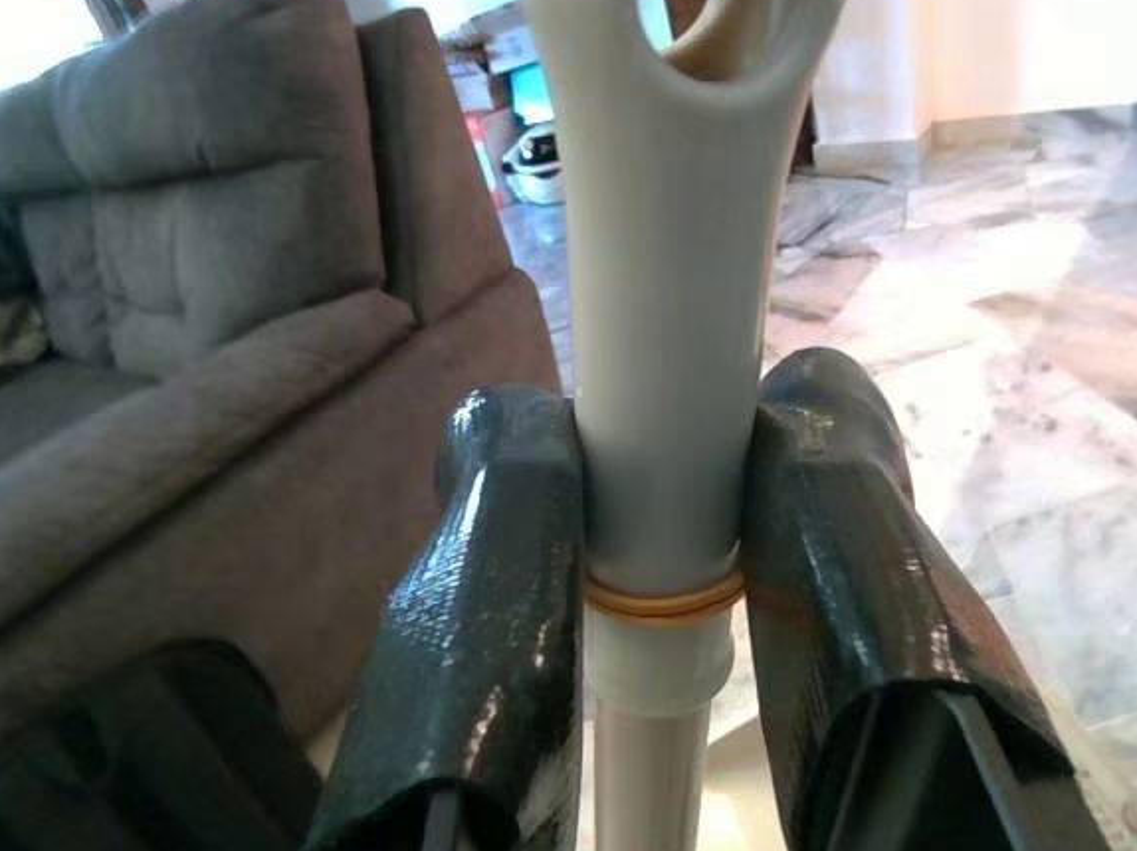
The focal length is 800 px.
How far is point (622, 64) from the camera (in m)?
0.062
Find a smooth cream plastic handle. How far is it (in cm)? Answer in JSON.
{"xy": [674, 139], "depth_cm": 6.5}
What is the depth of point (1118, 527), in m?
1.016
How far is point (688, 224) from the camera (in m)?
0.069
